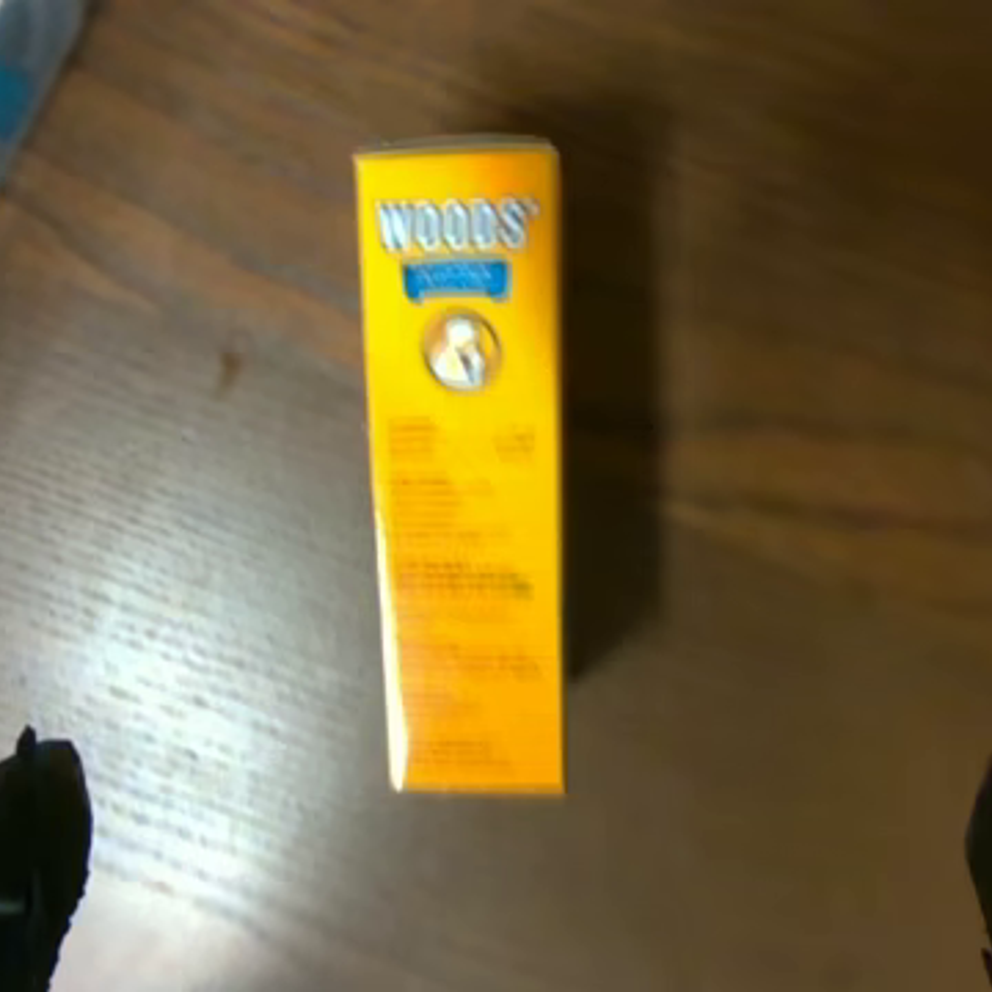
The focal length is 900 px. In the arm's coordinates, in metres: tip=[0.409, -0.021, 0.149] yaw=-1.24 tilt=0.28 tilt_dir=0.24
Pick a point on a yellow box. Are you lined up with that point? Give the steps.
Yellow box: pixel (458, 194)
Spot straight below the gripper: (516, 581)
Offset right in the picture ≈ -0.012 m
Offset up in the picture ≈ 0.081 m
Picture right, in the arm's axes = (cos(yaw), sin(yaw)) = (cos(-1.24), sin(-1.24)) = (0.325, -0.946)
Picture up, in the arm's axes = (-sin(yaw), cos(yaw)) = (0.946, 0.325)
Move = offset right * picture right + offset up * picture up = -0.012 * (0.325, -0.946) + 0.081 * (0.946, 0.325) = (0.073, 0.038) m
Goal = tip + move = (0.409, -0.021) + (0.073, 0.038) = (0.482, 0.017) m
Distance to move = sqrt(0.073^2 + 0.038^2) = 0.082 m
Lined up (within 0.02 m)? 0.082 >= 0.02, so no
